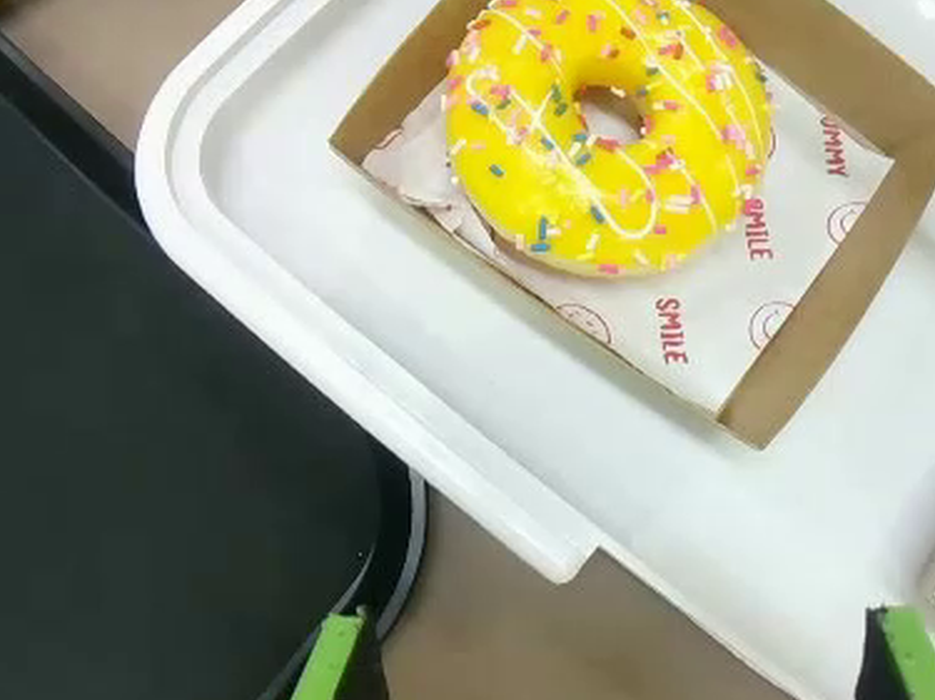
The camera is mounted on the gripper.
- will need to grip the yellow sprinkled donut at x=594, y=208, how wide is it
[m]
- 0.088 m.
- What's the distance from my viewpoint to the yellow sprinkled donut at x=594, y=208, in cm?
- 22.9 cm.
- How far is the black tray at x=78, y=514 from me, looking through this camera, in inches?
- 9.2 in.
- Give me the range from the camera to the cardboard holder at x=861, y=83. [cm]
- 26.6 cm.
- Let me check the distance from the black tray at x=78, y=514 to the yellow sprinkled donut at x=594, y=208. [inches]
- 6.8 in.
